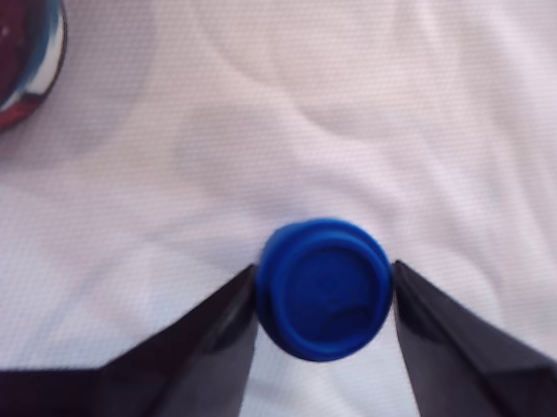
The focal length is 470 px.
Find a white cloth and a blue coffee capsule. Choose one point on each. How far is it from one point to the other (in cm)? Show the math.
White cloth: at (405, 76), depth ≈ 17.7 cm
Blue coffee capsule: at (323, 288), depth ≈ 10.8 cm
Offset across the image ≈ 7.1 cm
Depth offset = 17.7 − 10.8 = 6.9 cm
Distance = √(offset across the image² + depth offset²) = √(7.1² + 6.9²) = 9.9 cm
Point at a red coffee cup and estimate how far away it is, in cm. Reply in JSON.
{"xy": [11, 25], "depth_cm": 9.9}
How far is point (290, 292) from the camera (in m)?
0.107
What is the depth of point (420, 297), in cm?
10.6
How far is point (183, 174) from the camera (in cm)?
16.3
